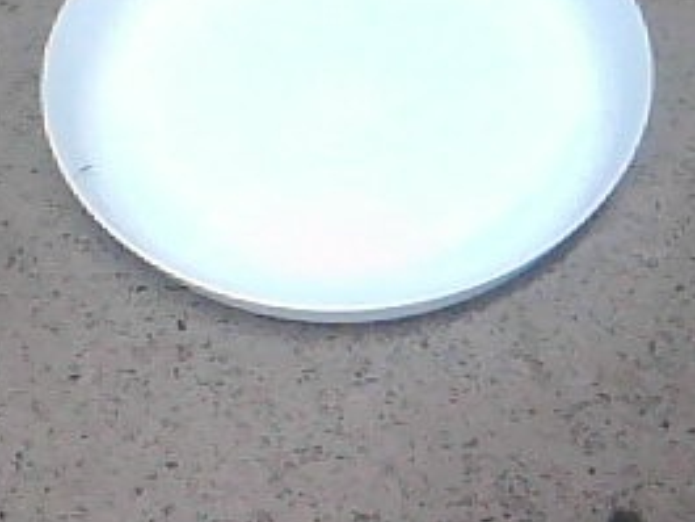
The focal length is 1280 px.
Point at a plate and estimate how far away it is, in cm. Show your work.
Pixel: (350, 82)
Edges: (40, 90), (649, 90)
Span in pixels = 649 - 40 = 609 px
Real span ≈ 18.2 cm
Depth = focal length · real span / span in pixels = 1280 · 18.2 / 609 = 38.3 cm
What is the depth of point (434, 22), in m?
0.418
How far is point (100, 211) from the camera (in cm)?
36.8
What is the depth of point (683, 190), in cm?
38.3
